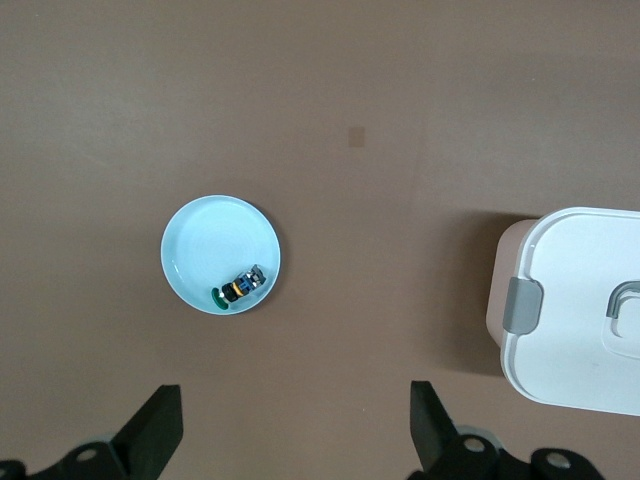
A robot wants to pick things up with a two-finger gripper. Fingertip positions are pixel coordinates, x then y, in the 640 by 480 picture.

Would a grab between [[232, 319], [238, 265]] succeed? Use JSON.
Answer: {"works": true}

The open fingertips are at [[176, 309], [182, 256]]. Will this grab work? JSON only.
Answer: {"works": false, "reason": "slips"}

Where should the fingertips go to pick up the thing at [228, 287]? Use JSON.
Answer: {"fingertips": [[231, 272], [252, 312]]}

